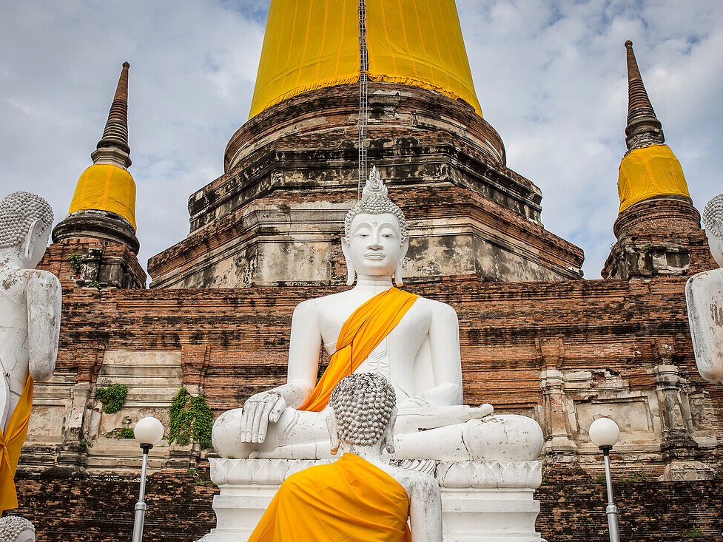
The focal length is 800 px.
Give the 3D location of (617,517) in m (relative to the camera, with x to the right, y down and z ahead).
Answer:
(2.75, 2.65, 8.63)

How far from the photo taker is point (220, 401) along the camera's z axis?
39.1 feet

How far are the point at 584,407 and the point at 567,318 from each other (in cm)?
133

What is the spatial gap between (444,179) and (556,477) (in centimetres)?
706

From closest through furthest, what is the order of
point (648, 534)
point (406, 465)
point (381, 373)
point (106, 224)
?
point (406, 465), point (381, 373), point (648, 534), point (106, 224)

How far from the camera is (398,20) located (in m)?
20.0

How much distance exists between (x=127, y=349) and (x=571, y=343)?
6.73 metres

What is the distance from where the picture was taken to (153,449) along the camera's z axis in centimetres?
1172

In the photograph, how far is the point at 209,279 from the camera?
16.0 meters

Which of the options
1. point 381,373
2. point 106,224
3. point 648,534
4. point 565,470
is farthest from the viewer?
point 106,224

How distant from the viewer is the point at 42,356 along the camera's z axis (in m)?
5.00

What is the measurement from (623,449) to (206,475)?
5.81 metres

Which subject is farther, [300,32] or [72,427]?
[300,32]

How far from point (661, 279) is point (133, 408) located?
27.7ft

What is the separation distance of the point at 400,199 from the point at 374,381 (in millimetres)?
11747

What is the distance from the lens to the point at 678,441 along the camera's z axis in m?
11.1

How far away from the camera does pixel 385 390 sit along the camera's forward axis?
3.38m

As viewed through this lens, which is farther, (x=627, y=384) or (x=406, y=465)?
(x=627, y=384)

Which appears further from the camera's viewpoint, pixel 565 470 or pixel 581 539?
pixel 565 470

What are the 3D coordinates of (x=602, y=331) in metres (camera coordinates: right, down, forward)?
(3.61, 0.91, 12.03)

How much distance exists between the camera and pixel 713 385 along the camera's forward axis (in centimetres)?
1176

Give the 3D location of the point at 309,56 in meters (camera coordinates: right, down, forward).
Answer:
(-1.24, -5.15, 19.30)

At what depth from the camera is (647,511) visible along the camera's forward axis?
8903mm
